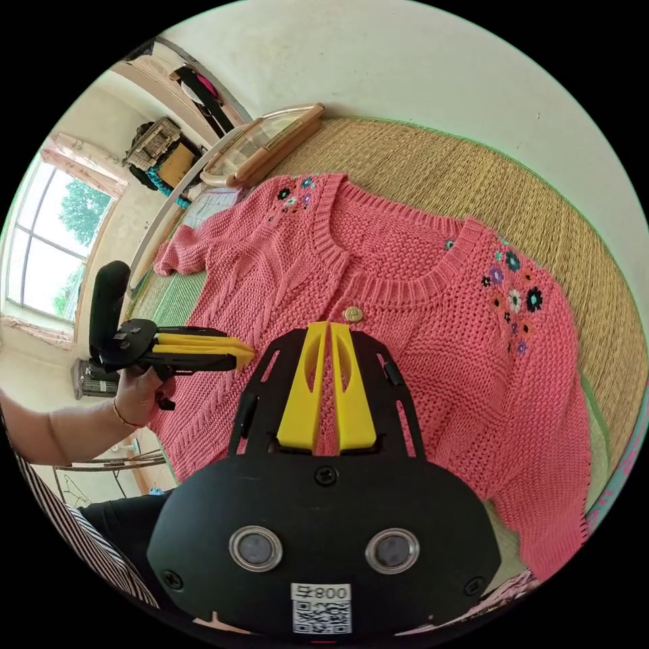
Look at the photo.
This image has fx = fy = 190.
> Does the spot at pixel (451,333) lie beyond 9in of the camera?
nope
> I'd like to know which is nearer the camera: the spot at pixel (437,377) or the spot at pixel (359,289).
From the camera's viewpoint, the closer of the spot at pixel (437,377) and the spot at pixel (359,289) is the spot at pixel (437,377).
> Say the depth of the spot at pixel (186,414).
Relative to the camera, the spot at pixel (186,414) sits at a depth of 10.4in.
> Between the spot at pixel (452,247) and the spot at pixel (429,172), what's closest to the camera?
Of the spot at pixel (429,172) and the spot at pixel (452,247), the one nearer the lens is the spot at pixel (452,247).
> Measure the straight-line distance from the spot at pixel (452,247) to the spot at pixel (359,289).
The spot at pixel (359,289) lies at a distance from the spot at pixel (452,247) of about 4.4in.
